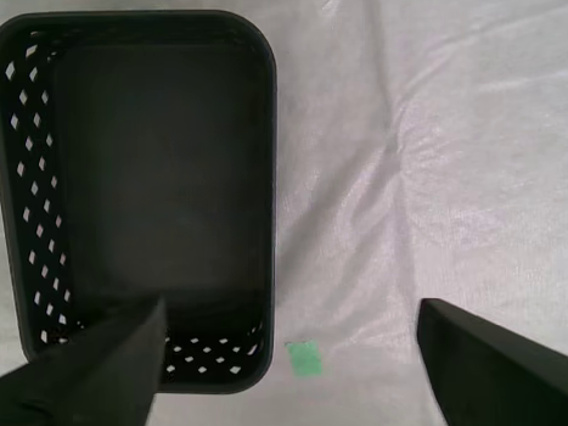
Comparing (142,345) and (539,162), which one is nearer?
(142,345)

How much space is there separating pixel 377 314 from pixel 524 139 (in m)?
0.14

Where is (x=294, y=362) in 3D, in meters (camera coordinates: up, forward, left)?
(-0.100, 0.314, -0.007)

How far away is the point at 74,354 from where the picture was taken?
7.0 cm

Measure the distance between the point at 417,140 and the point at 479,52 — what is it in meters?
0.06

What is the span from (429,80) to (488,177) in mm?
67

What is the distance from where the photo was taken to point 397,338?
31.2 centimetres

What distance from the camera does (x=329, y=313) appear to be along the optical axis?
1.007 feet

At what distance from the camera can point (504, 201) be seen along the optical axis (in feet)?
0.95

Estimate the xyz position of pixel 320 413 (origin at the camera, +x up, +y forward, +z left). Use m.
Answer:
(-0.140, 0.325, -0.025)

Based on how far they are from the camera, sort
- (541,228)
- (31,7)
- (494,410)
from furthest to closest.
(541,228) > (31,7) > (494,410)

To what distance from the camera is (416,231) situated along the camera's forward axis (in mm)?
294

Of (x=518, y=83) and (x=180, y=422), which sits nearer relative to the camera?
(x=518, y=83)

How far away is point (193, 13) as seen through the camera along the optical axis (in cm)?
20.8

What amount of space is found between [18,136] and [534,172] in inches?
11.40

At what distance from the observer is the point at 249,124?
276 millimetres

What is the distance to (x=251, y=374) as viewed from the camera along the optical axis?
25.6cm

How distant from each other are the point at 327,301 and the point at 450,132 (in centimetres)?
12.6

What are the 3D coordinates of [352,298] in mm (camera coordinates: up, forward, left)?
(-55, 305, -43)

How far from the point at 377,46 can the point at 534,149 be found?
0.359 ft

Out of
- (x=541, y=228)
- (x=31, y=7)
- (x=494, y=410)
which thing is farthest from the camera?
(x=541, y=228)

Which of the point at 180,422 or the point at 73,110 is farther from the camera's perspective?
the point at 180,422

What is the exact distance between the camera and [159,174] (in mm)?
283
